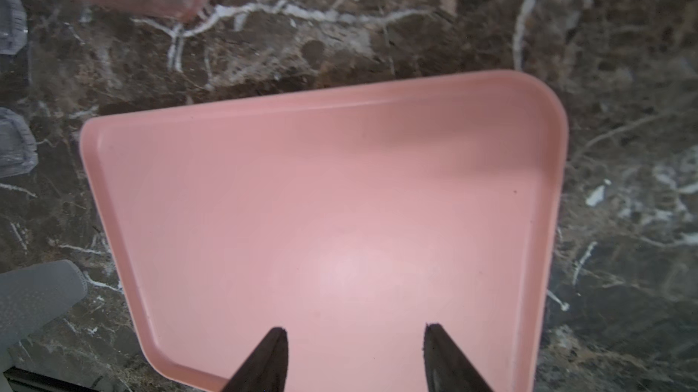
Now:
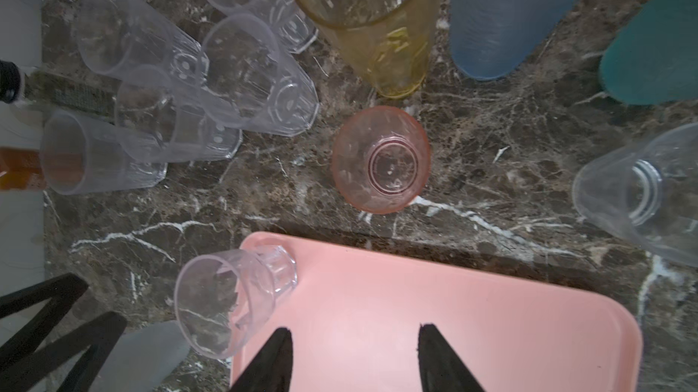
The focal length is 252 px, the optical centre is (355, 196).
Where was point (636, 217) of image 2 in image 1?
out of view
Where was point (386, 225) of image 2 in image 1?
[198, 65]
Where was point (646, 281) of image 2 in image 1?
[520, 15]
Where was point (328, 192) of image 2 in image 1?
[129, 46]
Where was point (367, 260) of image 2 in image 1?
[191, 123]
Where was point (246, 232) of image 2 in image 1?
[77, 136]
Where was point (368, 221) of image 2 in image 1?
[179, 68]
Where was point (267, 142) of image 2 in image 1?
[48, 4]
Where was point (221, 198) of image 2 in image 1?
[40, 103]
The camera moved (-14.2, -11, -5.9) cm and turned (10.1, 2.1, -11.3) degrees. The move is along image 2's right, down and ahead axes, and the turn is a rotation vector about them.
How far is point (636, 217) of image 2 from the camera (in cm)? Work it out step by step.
Match in image 1: out of view, so can't triangulate
Depth by eye ≈ 20.2 cm
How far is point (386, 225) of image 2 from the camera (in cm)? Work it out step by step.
Match in image 1: (198, 65)
Lens distortion: small, but non-square pixels can throw off triangulation
Depth by eye ≈ 26.2 cm
